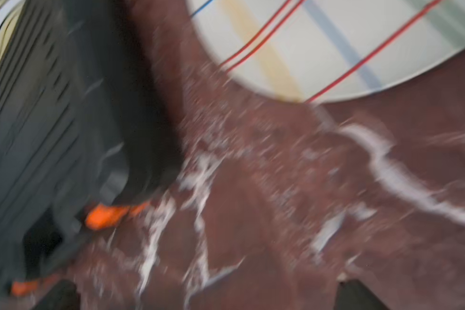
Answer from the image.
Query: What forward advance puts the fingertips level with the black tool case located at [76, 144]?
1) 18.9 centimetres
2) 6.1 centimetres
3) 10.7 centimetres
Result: 1)
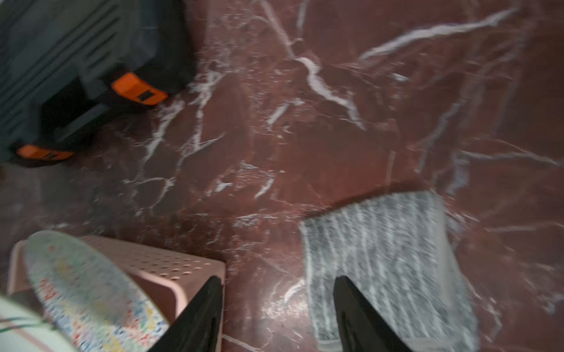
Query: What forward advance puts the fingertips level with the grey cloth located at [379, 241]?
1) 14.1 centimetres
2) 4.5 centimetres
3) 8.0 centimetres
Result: 3)
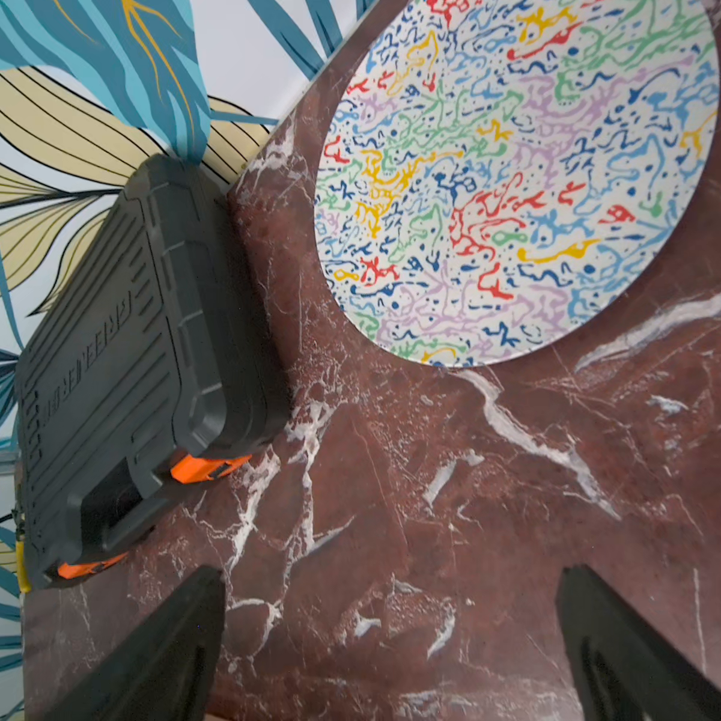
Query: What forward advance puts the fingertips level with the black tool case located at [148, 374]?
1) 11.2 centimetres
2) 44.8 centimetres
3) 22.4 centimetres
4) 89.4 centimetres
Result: 3)
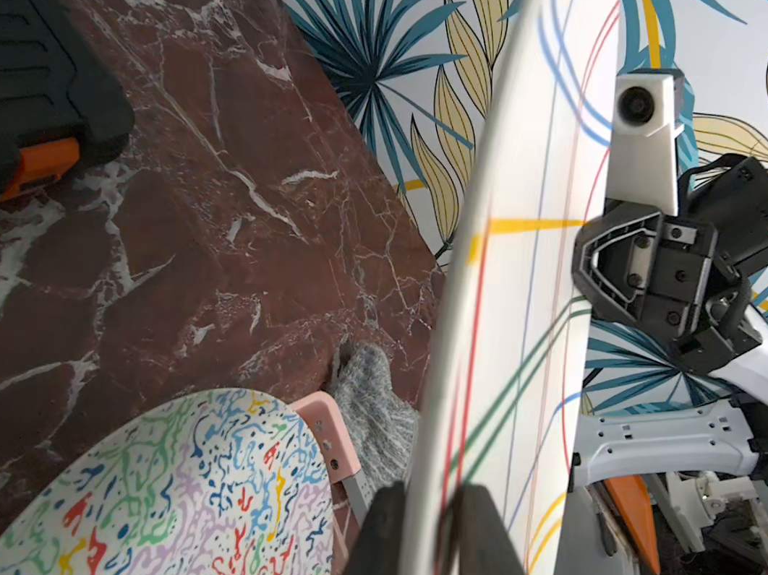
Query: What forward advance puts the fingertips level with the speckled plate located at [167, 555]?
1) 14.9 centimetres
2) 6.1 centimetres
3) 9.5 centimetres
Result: 3)
